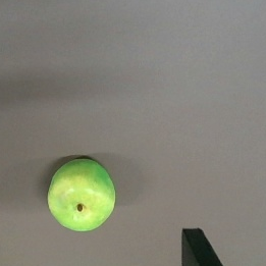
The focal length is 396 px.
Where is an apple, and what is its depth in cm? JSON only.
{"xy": [81, 194], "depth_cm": 45.0}
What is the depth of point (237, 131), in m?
0.494
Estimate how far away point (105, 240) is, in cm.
55.5
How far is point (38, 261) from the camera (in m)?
0.567
